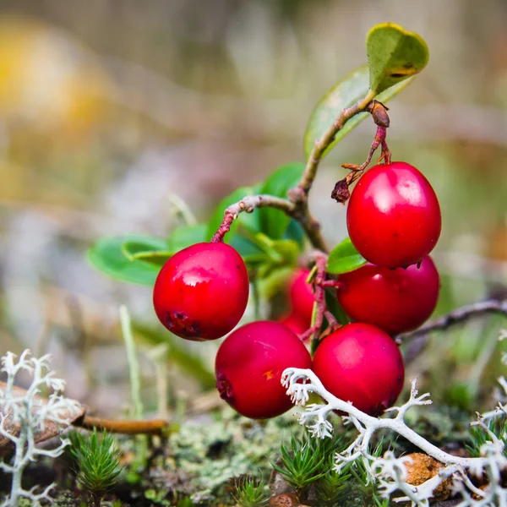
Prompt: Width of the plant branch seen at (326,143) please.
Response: 1mm

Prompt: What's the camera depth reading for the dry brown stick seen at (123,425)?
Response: 88mm

